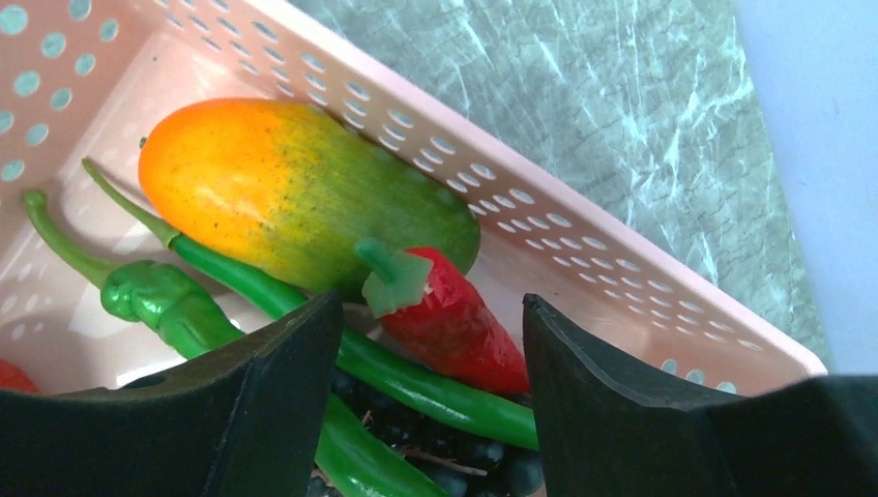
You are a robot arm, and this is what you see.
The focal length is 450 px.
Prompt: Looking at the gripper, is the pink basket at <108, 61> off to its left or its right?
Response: Left.

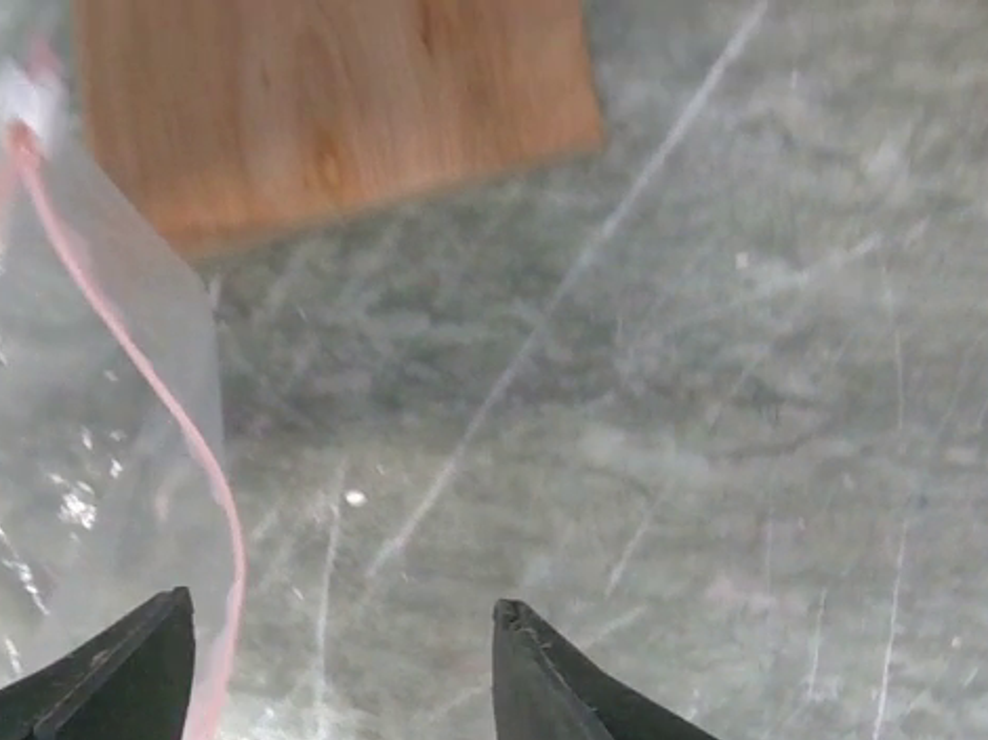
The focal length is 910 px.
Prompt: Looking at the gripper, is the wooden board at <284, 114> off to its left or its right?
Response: Left.

